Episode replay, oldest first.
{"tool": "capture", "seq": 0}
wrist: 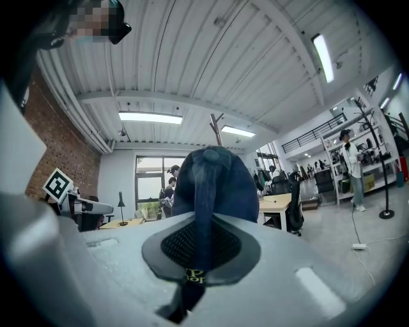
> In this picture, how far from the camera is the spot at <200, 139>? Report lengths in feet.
I'd say 10.7ft.
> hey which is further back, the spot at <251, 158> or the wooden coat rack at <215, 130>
That would be the spot at <251, 158>.
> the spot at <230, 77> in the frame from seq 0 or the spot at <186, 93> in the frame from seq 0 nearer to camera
The spot at <230, 77> in the frame from seq 0 sits closer.
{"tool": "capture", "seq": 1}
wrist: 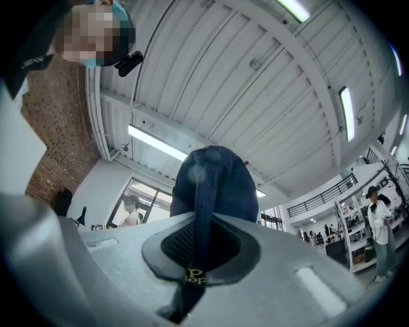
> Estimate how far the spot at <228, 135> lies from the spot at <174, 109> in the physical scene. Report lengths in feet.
3.3ft
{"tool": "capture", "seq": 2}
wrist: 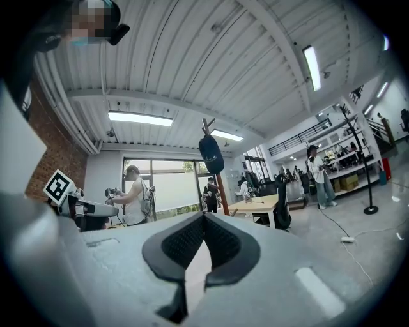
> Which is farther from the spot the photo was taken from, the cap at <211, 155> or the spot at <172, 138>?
the spot at <172, 138>
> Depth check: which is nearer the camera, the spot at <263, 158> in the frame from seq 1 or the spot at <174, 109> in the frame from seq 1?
The spot at <174, 109> in the frame from seq 1 is nearer the lens.
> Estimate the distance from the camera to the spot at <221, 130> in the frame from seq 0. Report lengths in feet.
The camera is 7.5ft from the spot at <221, 130> in the frame from seq 0.
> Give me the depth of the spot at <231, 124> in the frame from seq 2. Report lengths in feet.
Roughly 7.7ft.
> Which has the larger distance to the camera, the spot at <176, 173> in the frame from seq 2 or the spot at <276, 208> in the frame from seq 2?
The spot at <176, 173> in the frame from seq 2 is more distant.
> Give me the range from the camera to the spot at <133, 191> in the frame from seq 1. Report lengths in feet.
Its depth is about 8.0ft.
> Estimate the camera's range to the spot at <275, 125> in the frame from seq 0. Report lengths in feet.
9.3ft, roughly.
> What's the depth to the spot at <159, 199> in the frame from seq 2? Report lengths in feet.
It's 9.5ft away.
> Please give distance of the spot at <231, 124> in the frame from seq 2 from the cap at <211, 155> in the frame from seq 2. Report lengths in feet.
That's roughly 7.0ft.
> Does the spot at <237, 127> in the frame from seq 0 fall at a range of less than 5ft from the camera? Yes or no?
No.
